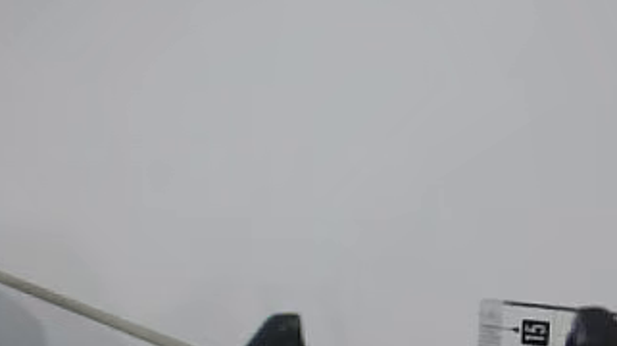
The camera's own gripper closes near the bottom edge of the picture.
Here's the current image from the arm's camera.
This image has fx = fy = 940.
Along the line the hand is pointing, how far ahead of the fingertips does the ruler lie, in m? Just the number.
0.040

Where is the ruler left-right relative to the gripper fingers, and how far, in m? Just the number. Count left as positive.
-0.017

